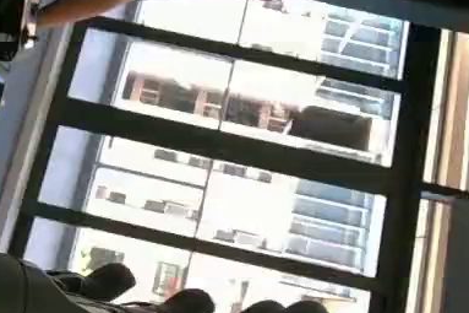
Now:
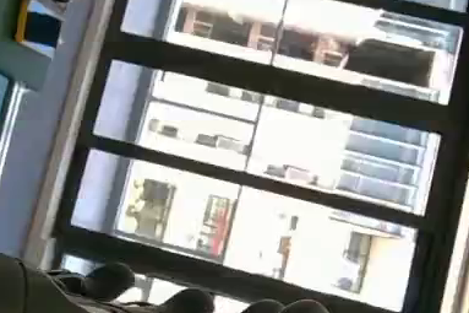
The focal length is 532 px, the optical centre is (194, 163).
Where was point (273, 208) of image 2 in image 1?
[223, 273]
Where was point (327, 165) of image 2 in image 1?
[275, 228]
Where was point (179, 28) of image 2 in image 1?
[126, 96]
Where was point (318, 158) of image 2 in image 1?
[267, 222]
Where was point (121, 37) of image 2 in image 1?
[69, 103]
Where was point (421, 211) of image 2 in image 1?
[372, 273]
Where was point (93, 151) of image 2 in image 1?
[38, 219]
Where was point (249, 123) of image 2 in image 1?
[197, 188]
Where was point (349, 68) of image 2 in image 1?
[293, 133]
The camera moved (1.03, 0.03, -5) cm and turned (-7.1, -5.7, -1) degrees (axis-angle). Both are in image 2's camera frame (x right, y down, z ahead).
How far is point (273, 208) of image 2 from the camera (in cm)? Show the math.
Same point in image 1: (223, 273)
Lens distortion: small
With the camera's turn undone = (223, 273) rotated by (7.1, 5.7, 1) degrees = (274, 207)
Disparity in x = 274 - 273 = 1 px, too small to triangulate
Depth by eye ~ 291.6 cm
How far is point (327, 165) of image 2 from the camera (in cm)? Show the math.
Same point in image 1: (275, 228)
Lens distortion: small
With the camera's turn undone = (275, 228) rotated by (7.1, 5.7, 1) degrees = (329, 164)
Disparity in x = 329 - 327 = 2 px, too small to triangulate
Depth by eye ~ 288.3 cm
